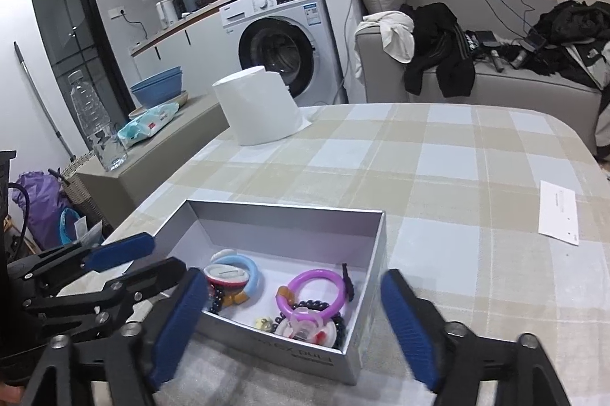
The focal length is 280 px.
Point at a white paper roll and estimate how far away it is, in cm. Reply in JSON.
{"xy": [260, 110], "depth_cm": 43.8}
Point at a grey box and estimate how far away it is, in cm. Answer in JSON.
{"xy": [288, 240], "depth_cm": 22.5}
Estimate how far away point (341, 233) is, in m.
0.198
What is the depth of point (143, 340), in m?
0.065
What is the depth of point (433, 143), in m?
0.335
